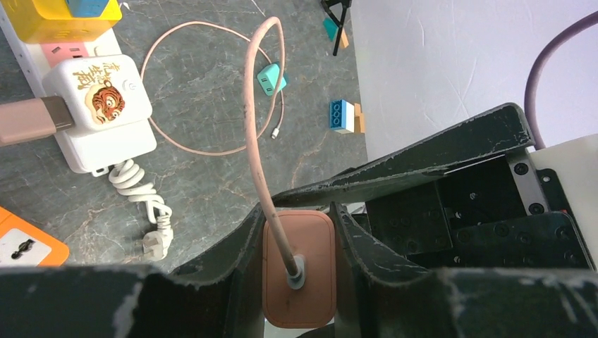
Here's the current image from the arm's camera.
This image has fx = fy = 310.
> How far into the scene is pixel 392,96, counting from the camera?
approximately 79.5 centimeters
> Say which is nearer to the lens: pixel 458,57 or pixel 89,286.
pixel 89,286
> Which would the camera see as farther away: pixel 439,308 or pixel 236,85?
pixel 236,85
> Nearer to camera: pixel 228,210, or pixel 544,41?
pixel 228,210
